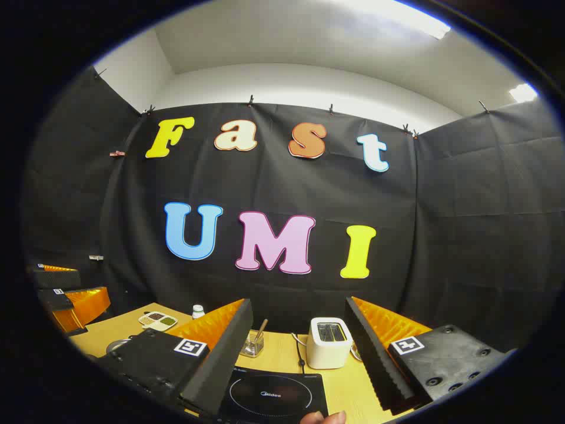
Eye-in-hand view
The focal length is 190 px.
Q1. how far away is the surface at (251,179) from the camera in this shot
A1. ~96.8cm

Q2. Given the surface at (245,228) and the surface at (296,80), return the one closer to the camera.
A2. The surface at (245,228)

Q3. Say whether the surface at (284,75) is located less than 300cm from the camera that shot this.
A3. Yes

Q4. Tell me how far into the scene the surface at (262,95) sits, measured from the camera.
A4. ~118.1cm

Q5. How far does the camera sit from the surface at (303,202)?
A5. ~94.5cm

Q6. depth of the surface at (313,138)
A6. ~103.1cm

